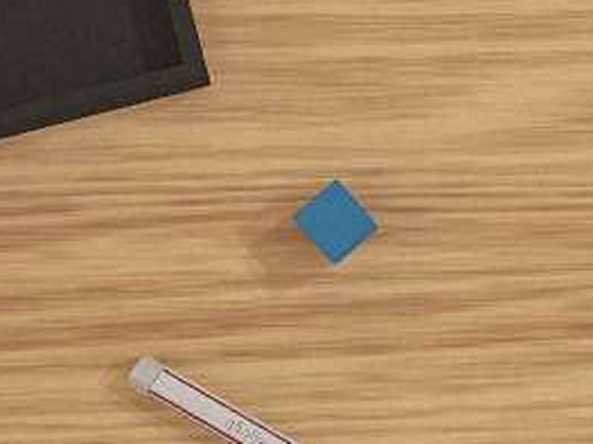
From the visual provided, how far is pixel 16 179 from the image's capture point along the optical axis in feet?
1.551

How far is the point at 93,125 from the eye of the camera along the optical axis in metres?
0.470

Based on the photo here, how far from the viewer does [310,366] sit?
0.442m

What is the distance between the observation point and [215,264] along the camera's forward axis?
1.490ft

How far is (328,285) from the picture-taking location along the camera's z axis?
1.461 feet

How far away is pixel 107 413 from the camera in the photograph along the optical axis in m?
0.454

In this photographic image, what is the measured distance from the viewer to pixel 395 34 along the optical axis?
0.454m

